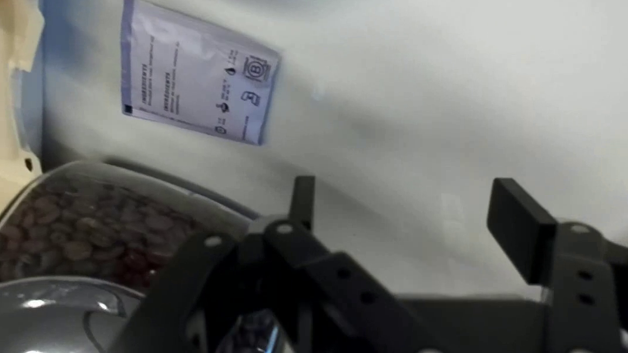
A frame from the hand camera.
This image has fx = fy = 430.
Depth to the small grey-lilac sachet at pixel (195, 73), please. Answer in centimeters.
About 21.6 centimeters from the camera.

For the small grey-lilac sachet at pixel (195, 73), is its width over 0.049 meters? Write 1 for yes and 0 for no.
1

